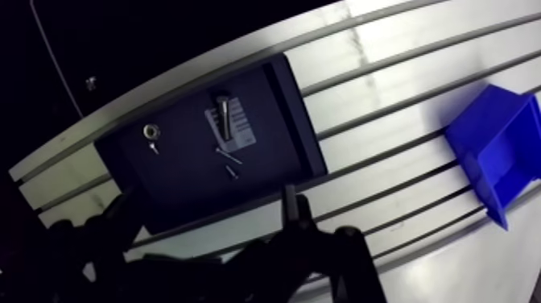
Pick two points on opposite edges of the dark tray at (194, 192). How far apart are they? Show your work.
True span ≈ 12.7 cm
Opposite edges: (188, 95), (237, 209)
Span in pixels = √((237 - 188)² + (209 - 95)²) = 124 px
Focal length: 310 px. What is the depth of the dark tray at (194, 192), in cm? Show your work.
Distance = focal length · true span / span in pixels = 310 · 12.7 / 124 = 31.8 cm
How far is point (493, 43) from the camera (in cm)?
27.5
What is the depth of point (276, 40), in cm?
27.6
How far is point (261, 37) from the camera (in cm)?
27.4
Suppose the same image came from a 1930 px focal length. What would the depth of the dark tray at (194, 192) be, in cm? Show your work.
Distance = focal length · true span / span in pixels = 1930 · 12.7 / 124 = 197.7 cm
